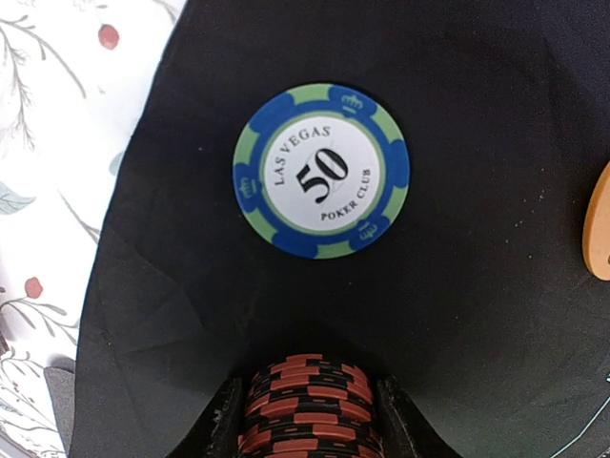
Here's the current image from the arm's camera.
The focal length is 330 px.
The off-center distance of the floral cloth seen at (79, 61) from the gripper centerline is 6 cm to the left.
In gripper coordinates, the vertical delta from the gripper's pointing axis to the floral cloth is 10 cm up.
